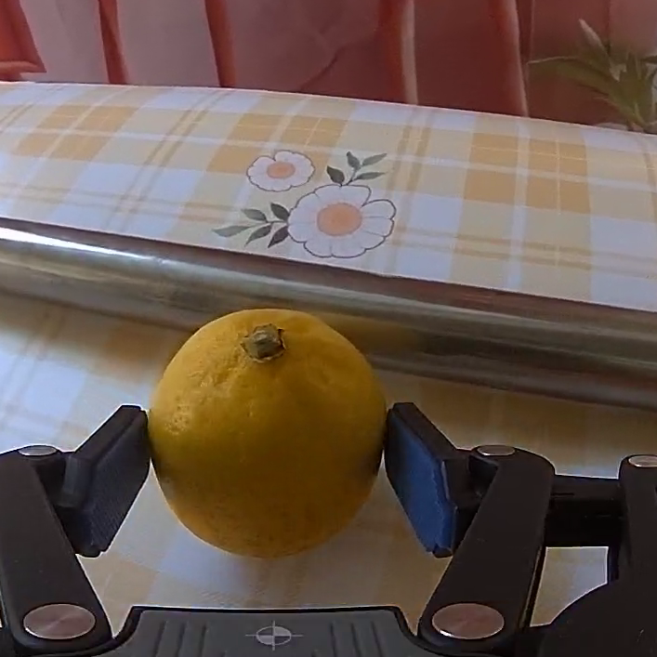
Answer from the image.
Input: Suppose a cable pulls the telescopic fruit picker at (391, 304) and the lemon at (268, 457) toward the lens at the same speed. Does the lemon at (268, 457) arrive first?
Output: yes
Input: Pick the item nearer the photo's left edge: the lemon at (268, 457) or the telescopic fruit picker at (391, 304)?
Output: the lemon
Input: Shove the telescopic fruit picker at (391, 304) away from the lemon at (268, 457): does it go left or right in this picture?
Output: right
